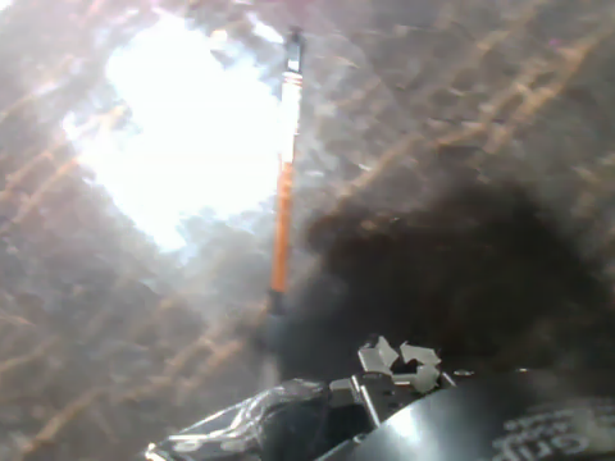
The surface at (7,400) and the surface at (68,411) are 1.4 inches apart.
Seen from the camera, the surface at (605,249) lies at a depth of 13.5 inches.
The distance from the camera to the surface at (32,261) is 13.0 inches.
